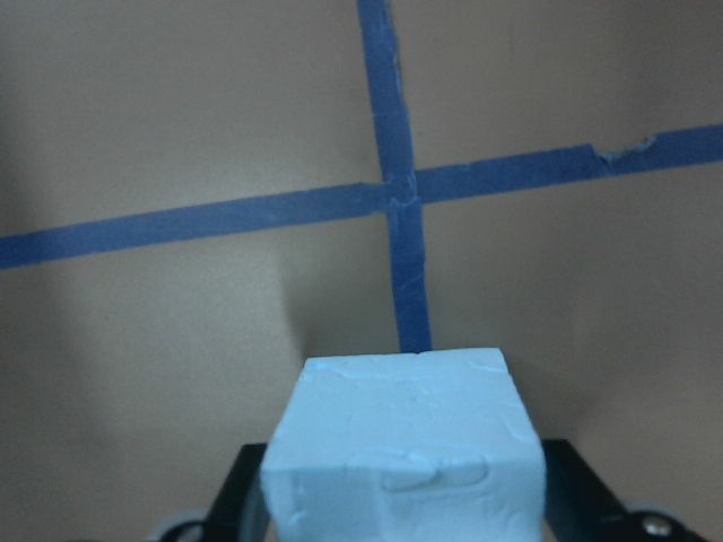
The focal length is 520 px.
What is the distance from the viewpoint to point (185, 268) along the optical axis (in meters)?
0.163

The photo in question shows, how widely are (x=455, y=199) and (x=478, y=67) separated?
0.119 feet

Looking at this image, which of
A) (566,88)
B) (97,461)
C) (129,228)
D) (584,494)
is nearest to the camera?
(584,494)

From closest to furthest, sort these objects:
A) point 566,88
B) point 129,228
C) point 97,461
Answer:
point 566,88 → point 129,228 → point 97,461

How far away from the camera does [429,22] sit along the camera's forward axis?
140 mm

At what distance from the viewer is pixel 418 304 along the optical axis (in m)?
0.159

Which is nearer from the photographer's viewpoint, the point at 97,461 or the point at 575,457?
the point at 575,457

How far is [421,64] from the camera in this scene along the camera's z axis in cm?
14.3

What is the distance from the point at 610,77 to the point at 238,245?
0.378 ft

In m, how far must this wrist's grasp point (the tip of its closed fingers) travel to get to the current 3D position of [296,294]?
0.061

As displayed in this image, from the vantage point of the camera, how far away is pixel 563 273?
0.503ft

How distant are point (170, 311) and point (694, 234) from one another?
15.9 centimetres

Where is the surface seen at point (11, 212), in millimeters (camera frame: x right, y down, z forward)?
(-112, -17, 163)

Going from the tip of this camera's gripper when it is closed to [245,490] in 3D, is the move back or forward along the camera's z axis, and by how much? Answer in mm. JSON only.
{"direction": "back", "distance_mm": 37}

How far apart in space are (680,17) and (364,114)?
86mm

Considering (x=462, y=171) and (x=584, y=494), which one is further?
(x=462, y=171)

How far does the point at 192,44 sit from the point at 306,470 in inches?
4.62

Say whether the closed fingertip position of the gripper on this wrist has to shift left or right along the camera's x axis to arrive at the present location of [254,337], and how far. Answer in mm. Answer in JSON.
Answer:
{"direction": "left", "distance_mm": 47}

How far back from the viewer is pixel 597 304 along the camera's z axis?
0.155 metres

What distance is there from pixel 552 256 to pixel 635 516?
2.78 inches

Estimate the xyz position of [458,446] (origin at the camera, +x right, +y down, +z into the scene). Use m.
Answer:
(0.019, 0.038, 0.111)

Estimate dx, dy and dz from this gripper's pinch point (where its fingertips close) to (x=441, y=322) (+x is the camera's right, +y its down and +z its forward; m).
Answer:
(0.012, -0.043, 0.001)

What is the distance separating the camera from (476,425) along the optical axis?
0.118m

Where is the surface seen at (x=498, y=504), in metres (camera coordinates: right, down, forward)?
(0.027, 0.049, 0.107)

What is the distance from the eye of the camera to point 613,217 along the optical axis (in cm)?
14.8

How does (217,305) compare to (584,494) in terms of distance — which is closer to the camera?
(584,494)

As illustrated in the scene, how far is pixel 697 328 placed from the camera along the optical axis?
0.506ft
